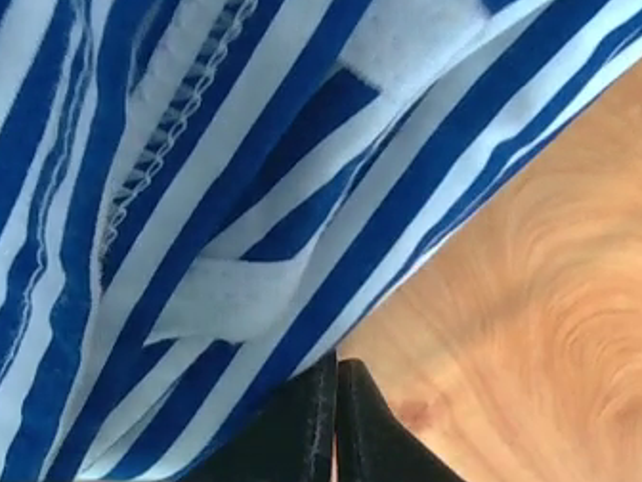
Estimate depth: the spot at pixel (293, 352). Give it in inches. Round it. 5
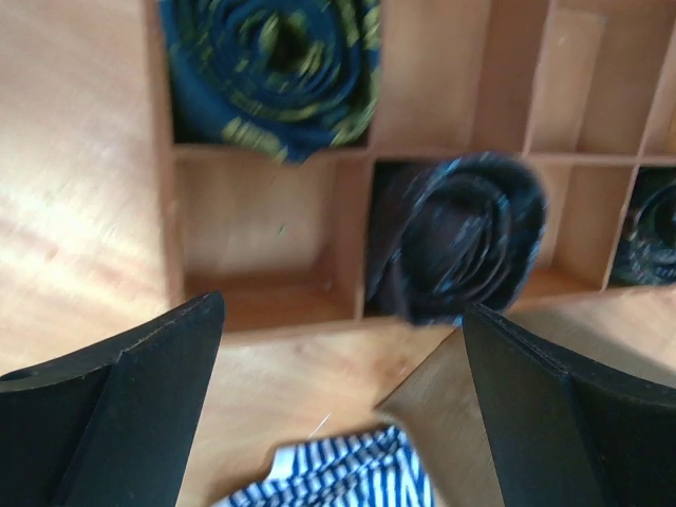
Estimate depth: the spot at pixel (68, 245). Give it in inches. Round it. 8
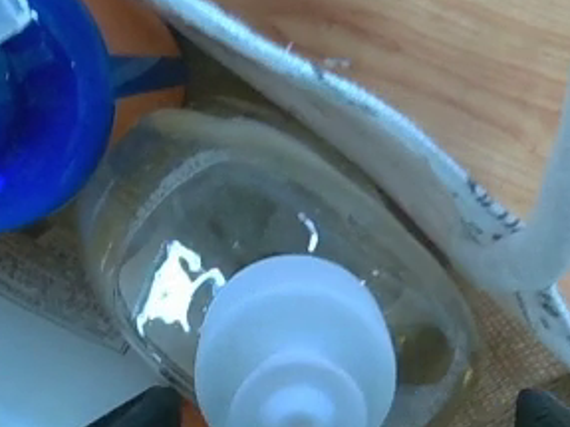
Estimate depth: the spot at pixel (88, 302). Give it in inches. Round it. 7
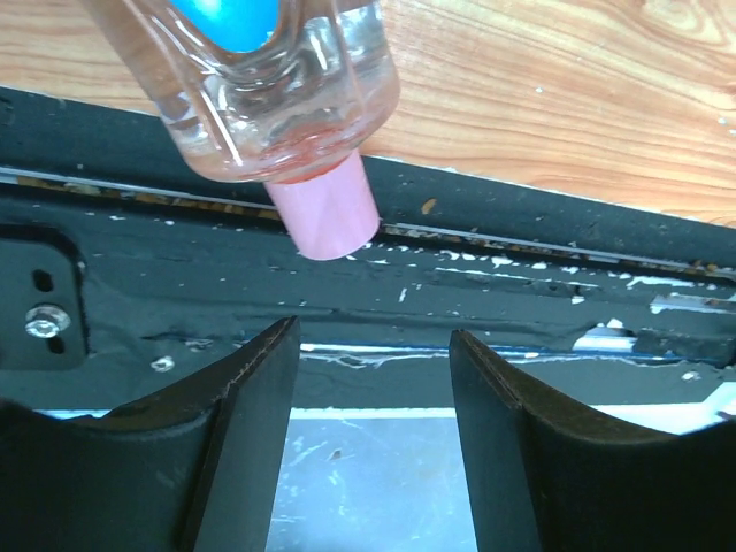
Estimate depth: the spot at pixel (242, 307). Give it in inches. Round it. 8
